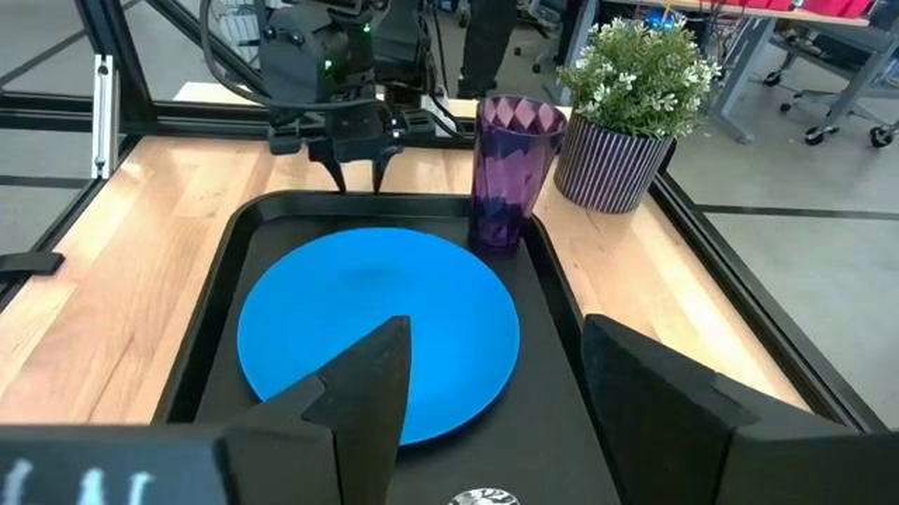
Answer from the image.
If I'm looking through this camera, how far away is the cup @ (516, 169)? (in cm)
44 cm
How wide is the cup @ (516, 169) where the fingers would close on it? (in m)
0.07 m
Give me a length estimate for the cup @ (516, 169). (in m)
0.16 m
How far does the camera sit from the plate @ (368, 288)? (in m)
0.44 m
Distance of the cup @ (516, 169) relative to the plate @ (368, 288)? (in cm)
18 cm
